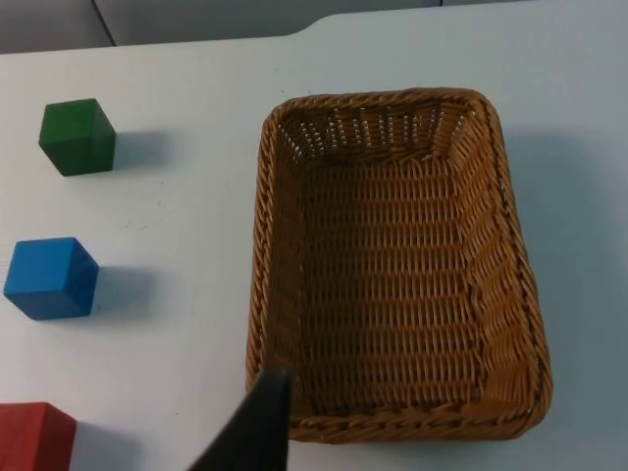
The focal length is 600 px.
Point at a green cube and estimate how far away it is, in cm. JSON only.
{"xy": [77, 136], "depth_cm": 55.1}
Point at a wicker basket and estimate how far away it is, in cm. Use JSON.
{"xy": [393, 291], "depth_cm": 49.1}
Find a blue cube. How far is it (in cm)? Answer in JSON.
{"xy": [53, 272], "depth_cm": 47.8}
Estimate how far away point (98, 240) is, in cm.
55.1
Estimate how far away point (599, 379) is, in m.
0.45
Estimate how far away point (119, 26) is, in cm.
74.1
